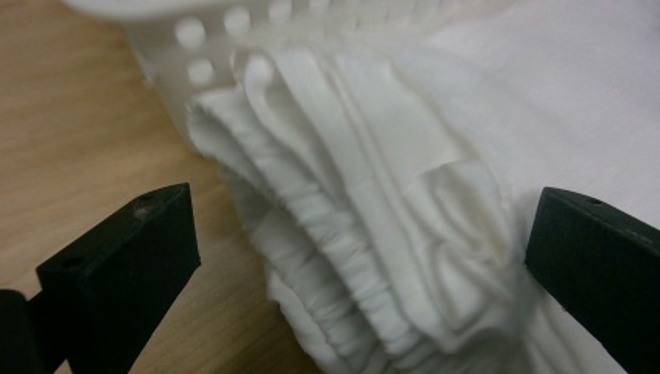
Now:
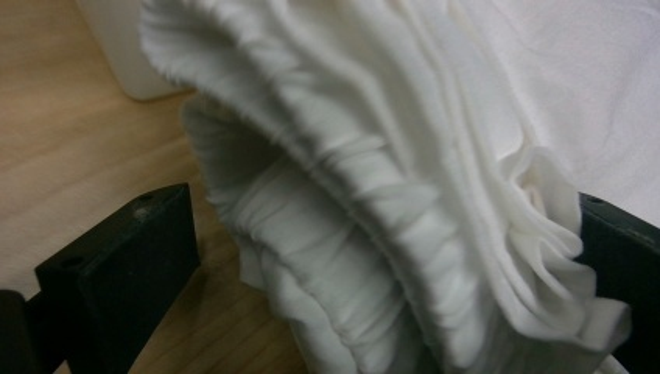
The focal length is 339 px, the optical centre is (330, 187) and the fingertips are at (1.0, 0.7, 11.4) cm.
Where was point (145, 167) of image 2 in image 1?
[202, 204]
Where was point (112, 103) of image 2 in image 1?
[181, 158]
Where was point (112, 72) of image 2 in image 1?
[179, 135]
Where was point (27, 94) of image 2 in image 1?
[129, 156]
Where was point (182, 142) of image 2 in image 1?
[224, 187]
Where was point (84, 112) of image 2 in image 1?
[164, 166]
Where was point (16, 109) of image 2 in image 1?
[123, 167]
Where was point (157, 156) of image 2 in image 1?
[211, 196]
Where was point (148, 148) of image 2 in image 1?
[205, 190]
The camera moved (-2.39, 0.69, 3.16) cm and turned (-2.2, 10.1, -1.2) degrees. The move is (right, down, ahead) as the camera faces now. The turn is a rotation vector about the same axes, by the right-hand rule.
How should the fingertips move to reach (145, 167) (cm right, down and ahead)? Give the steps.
In image 1: (202, 204)
Lens distortion: small
Without the rotation = (202, 204) rotated by (2.2, -10.1, 1.2) degrees = (128, 188)
Disparity in y = 188 − 167 = 21 px
Pixels from centre = 188 − 187 = 1 px
Depth = (focal length × move down − pixels from centre × move ahead) ÷ disparity = (339 × 0.69 − 1 × 3.16) ÷ 21 = (233.91 − 3.16) ÷ 21 = 230.75 ÷ 21 = 11.0 cm
Right of the camera = (x − centre x) × depth ÷ focal length = (145 − 330) × 11.0 ÷ 339 = -6.0 cm
Down from the camera = (y − centre y) × depth ÷ focal length = (167 − 187) × 11.0 ÷ 339 = -0.6 cm
Offset = (right, down, depth) − fingertips = (-6.0, -0.6, 11.0) − (1.0, 0.7, 11.4) = (-7.0, -1.3, -0.4) cm
Is that point where the fingertips would close? no
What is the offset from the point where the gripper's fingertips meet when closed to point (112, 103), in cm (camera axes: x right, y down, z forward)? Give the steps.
In image 1: (181, 158)
Lens distortion: small
Without the rotation = (181, 158) rotated by (2.2, -10.1, 1.2) degrees = (103, 137)
Disparity in y = 137 − 103 = 34 px
Pixels from centre = 137 − 187 = -50 px
Depth = (focal length × move down − pixels from centre × move ahead) ÷ disparity = (339 × 0.69 − (-50) × 3.16) ÷ 34 = (233.91 − (-158)) ÷ 34 = 391.91 ÷ 34 = 11.5 cm
Right of the camera = (x − centre x) × depth ÷ focal length = (112 − 330) × 11.5 ÷ 339 = -7.4 cm
Down from the camera = (y − centre y) × depth ÷ focal length = (103 − 187) × 11.5 ÷ 339 = -2.8 cm
Offset = (right, down, depth) − fingertips = (-7.4, -2.8, 11.5) − (1.0, 0.7, 11.4) = (-8.4, -3.5, 0.1) cm
Is that point where the fingertips would close? no
